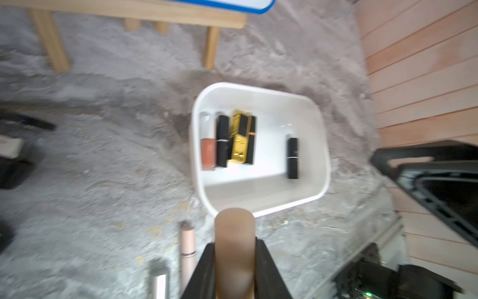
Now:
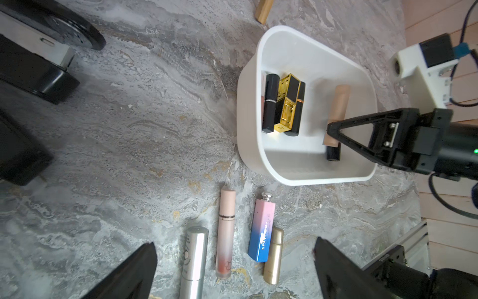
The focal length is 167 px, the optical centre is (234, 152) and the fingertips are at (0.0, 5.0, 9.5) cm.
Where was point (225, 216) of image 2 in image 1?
[186, 254]
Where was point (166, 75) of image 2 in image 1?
[119, 136]
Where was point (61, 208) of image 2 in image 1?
[28, 276]
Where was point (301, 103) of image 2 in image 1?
[254, 135]
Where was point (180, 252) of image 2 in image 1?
[146, 293]
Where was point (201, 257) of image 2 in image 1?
[164, 296]
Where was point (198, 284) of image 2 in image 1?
out of view
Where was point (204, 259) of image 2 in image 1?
[167, 296]
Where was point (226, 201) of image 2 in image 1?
[186, 240]
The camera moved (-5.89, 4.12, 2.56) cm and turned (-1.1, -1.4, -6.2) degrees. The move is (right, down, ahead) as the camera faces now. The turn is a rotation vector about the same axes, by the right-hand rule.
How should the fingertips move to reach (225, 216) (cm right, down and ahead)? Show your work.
Same point in image 1: (186, 254)
Lens distortion: small
Corrected for the turn = (186, 254) rotated by (1.1, 1.4, 6.2) degrees = (181, 243)
Shift in x = 181 − 225 = -44 px
Pixels from centre = 181 − 234 = -53 px
Depth = (focal length × move right − pixels from centre × move ahead) / shift = (167 × (-5.89) − (-53) × 2.56) / (-44) = (-983.63 − (-135.68)) / (-44) = -847.95 / (-44) = 19.3 cm
Right of the camera ≈ -1.0 cm
Down from the camera ≈ 6.9 cm
From the fingertips = (right, down, depth) − fingertips = (-1.0, 6.9, 19.3) − (0.0, 5.0, 9.5) = (-1.0, 1.9, 9.8) cm
Between the fingers? no
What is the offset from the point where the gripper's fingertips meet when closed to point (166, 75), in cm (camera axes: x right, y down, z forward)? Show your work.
Same point in image 1: (119, 136)
Lens distortion: small, but non-square pixels can throw off triangulation
Depth ≈ 18.3 cm
Right of the camera ≈ -7.4 cm
Down from the camera ≈ -8.0 cm
From the fingertips = (right, down, depth) − fingertips = (-7.4, -8.0, 18.3) − (0.0, 5.0, 9.5) = (-7.4, -13.0, 8.8) cm
Between the fingers? no
